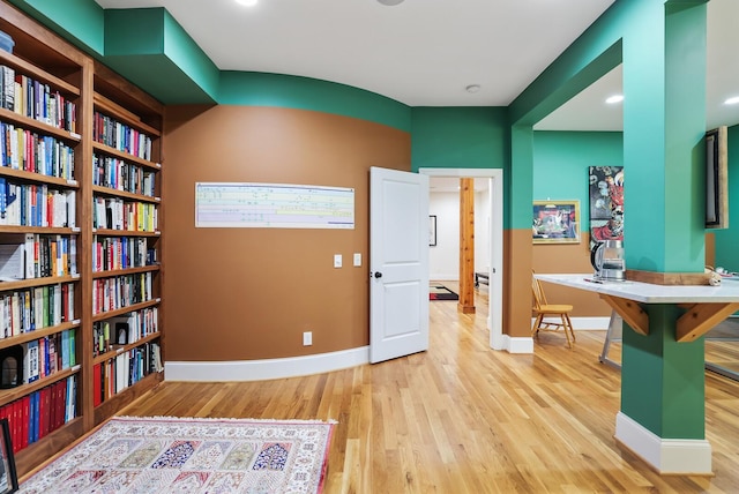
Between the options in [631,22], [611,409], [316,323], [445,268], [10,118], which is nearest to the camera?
[10,118]

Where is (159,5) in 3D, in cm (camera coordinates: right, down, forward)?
(-138, -159, 222)

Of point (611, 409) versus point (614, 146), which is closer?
point (611, 409)

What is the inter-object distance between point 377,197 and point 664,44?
7.49 ft

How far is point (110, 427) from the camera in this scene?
224 cm

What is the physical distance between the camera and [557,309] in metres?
4.17

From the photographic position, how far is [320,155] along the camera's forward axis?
325cm

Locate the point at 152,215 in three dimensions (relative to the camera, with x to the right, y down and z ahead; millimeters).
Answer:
(-1879, -276, 2938)

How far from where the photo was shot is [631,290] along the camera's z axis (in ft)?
5.26

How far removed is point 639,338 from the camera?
1.96 meters

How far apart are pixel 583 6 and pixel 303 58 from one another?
2.07 meters

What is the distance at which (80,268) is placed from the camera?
2141 millimetres

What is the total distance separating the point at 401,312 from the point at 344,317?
2.11 feet

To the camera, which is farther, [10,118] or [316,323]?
[316,323]

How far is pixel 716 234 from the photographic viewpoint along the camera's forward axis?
4977mm

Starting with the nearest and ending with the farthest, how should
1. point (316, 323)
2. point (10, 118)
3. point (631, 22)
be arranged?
point (10, 118)
point (631, 22)
point (316, 323)

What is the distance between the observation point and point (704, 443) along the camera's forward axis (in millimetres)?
1799

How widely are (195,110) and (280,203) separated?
3.66 ft

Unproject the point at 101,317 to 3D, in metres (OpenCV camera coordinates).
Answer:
(-1.85, 0.49, 2.33)

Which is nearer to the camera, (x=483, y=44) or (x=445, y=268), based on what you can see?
(x=483, y=44)

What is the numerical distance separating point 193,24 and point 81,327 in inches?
85.8

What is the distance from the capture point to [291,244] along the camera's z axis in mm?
3137

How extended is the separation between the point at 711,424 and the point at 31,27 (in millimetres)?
4804
